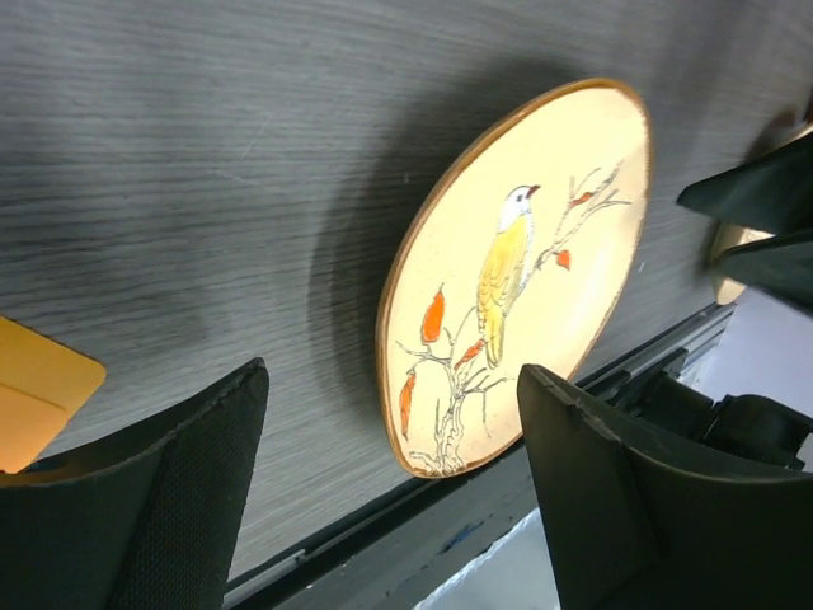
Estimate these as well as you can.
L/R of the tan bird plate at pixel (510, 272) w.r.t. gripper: right
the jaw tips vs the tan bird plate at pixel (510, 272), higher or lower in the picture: lower
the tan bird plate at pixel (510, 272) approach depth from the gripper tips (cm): 8
